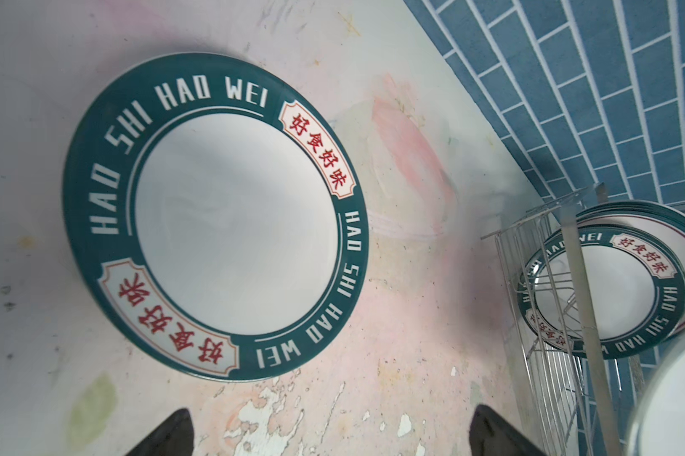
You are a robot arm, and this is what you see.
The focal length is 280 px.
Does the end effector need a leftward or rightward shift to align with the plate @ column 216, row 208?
Left
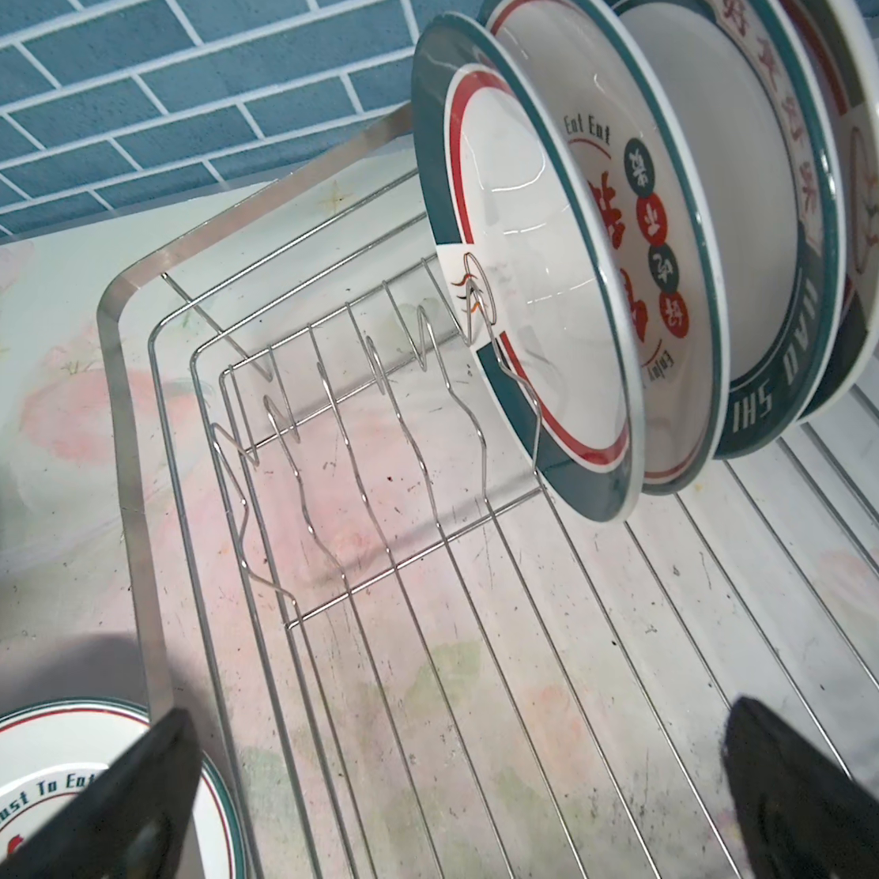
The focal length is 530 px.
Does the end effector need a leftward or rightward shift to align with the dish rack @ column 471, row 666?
Right
